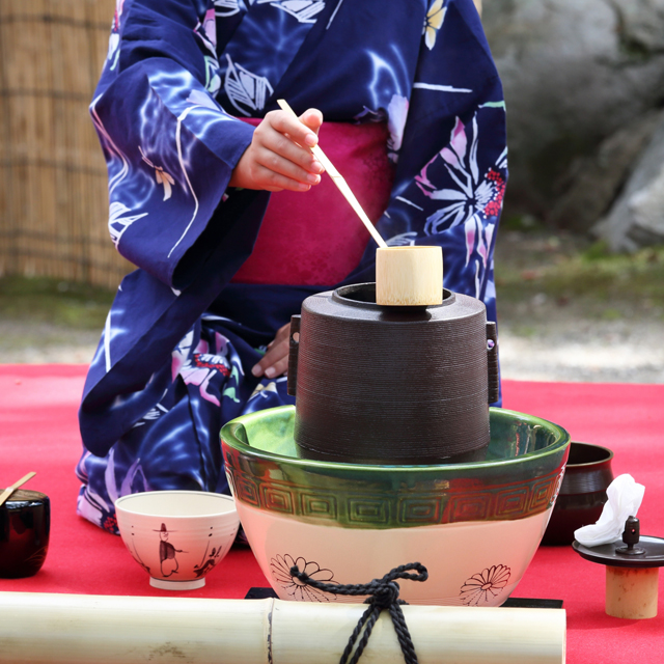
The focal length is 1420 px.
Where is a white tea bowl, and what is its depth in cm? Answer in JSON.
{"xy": [177, 534], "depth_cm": 163.4}
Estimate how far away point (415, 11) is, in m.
2.033
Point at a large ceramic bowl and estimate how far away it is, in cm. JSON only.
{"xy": [395, 512], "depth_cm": 136.8}
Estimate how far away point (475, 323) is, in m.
1.452
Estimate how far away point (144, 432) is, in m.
1.914
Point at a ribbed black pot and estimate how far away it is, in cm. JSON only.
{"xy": [392, 379], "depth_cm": 140.3}
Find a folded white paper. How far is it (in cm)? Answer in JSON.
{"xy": [613, 513], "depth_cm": 156.6}
